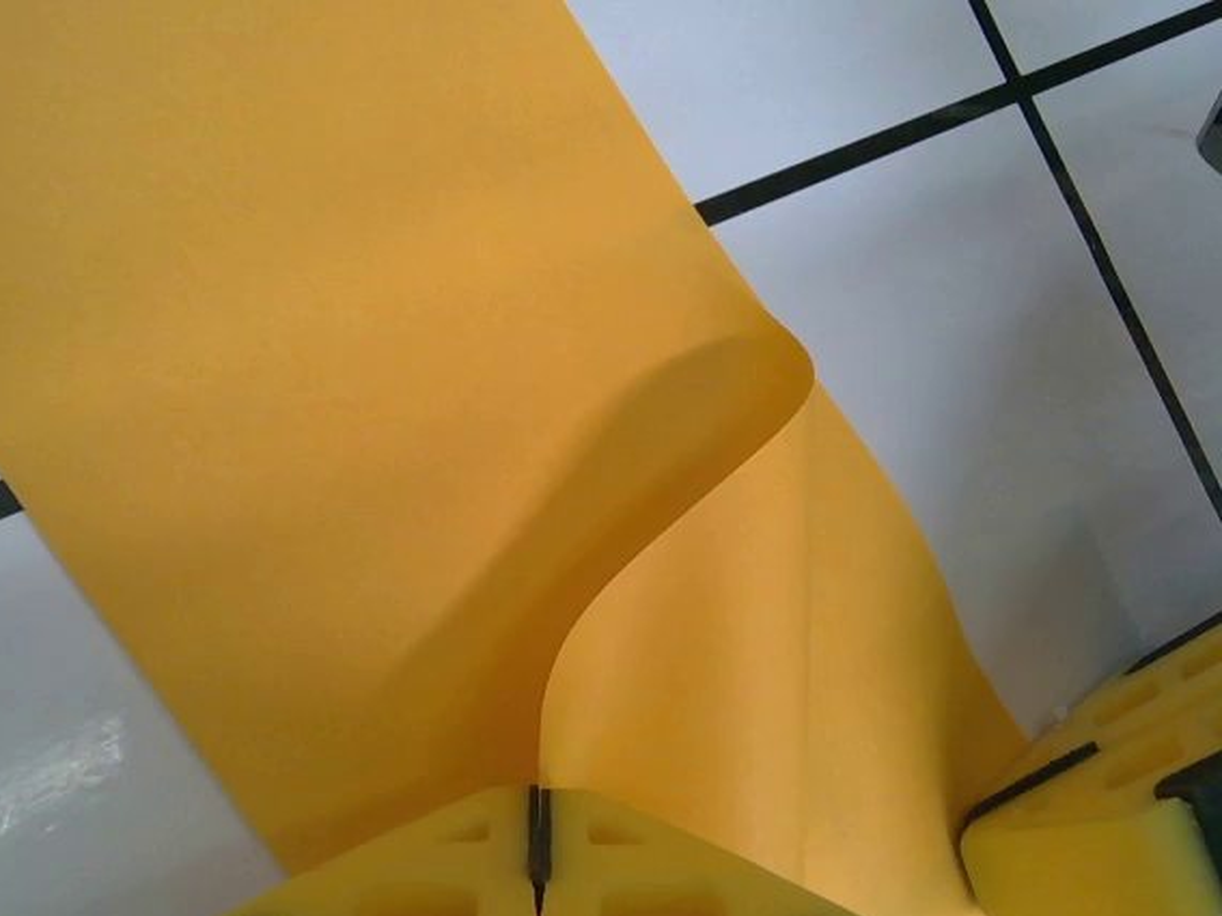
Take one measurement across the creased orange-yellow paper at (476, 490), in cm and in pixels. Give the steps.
Real size ≈ 9.6 cm
Opposite edges: (169, 704), (753, 298)
Size in pixels = √((753 - 169)² + (704 - 298)²) = 711 px
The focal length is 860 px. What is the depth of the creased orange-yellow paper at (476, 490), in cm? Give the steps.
Distance = focal length × real size / size in pixels = 860 × 9.6 / 711 = 11.6 cm
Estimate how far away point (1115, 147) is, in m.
0.16
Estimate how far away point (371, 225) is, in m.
0.11
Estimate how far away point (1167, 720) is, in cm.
10.8
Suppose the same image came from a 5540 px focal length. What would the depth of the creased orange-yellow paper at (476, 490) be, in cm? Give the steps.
Distance = focal length × real size / size in pixels = 5540 × 9.6 / 711 = 74.8 cm
